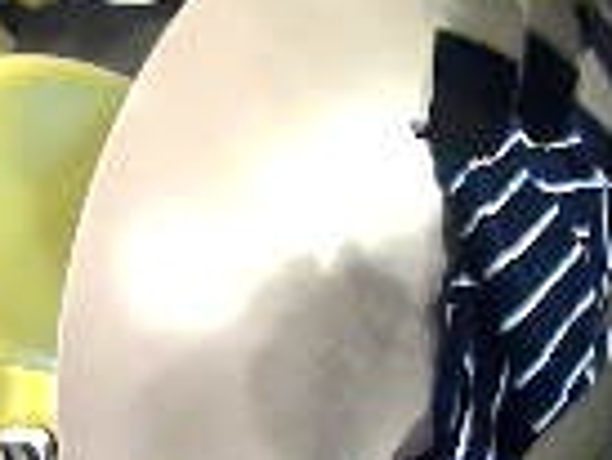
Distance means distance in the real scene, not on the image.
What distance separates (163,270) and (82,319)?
0.082 metres

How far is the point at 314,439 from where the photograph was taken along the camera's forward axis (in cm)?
21.5

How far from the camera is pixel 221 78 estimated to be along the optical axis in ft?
0.819

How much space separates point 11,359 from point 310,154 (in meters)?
0.389

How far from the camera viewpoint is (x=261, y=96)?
247 mm

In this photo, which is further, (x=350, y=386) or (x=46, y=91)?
(x=46, y=91)

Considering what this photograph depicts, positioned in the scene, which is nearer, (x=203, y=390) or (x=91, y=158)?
(x=203, y=390)

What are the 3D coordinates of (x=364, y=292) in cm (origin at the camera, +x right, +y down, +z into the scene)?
(3.7, 3.7, 22.9)

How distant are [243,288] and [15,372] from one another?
24.70 inches

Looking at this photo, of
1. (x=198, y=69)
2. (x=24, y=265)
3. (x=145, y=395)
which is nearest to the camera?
(x=145, y=395)

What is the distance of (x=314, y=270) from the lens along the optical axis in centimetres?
23.0

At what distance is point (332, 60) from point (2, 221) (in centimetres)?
37.5

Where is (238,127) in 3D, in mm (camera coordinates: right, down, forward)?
(-43, -73, 243)

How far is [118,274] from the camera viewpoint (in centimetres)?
22.7

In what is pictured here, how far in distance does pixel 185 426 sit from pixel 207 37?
29.9 centimetres

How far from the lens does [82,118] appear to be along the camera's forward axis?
0.358m

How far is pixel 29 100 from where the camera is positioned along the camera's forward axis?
0.946ft

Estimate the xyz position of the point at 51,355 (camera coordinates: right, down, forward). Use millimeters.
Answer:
(-287, 168, 319)

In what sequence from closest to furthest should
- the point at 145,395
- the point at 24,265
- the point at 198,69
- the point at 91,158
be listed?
the point at 145,395 < the point at 198,69 < the point at 24,265 < the point at 91,158

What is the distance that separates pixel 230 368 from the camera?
0.721 feet

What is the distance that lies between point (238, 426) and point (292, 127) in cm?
20.2

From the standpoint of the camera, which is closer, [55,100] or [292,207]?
[292,207]

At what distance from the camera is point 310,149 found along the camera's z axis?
9.50 inches
